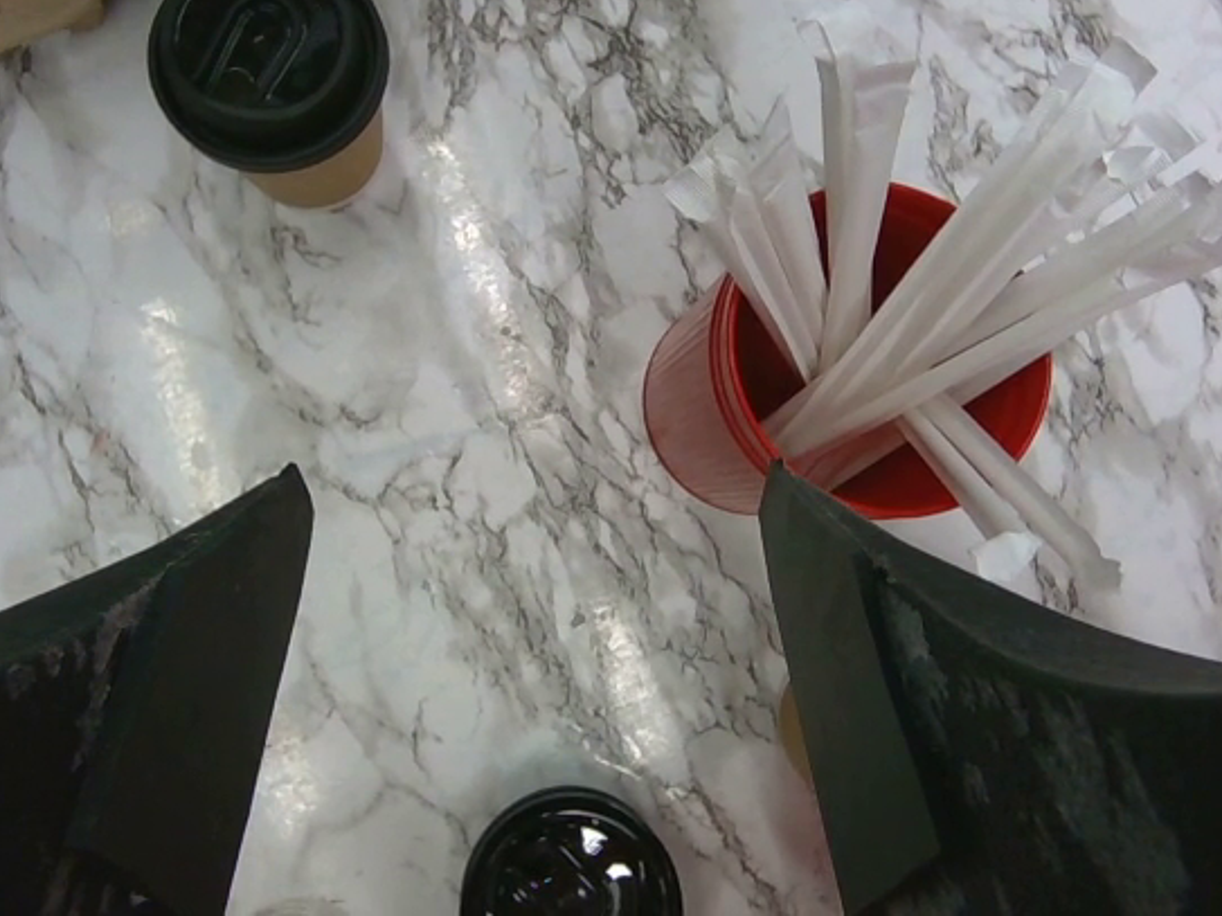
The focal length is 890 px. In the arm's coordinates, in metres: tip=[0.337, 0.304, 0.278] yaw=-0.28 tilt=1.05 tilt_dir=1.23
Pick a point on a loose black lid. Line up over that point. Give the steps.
Loose black lid: pixel (568, 860)
Where the gripper would land: (500, 524)
Error right in the image ~ 0.027 m
Error up in the image ~ -0.136 m
Image right, in the arm's axes = (cos(yaw), sin(yaw)) = (cos(-0.28), sin(-0.28)) = (0.961, -0.276)
Image up, in the arm's axes = (-sin(yaw), cos(yaw)) = (0.276, 0.961)
Move = error right * image right + error up * image up = 0.027 * (0.961, -0.276) + (-0.136) * (0.276, 0.961) = (-0.012, -0.138) m
New position = tip + move = (0.337, 0.304) + (-0.012, -0.138) = (0.325, 0.166) m
Length of the move = sqrt((-0.012)**2 + (-0.138)**2) = 0.139 m
Lined up before the move (within 0.02 m)? 0.139 >= 0.02, so no
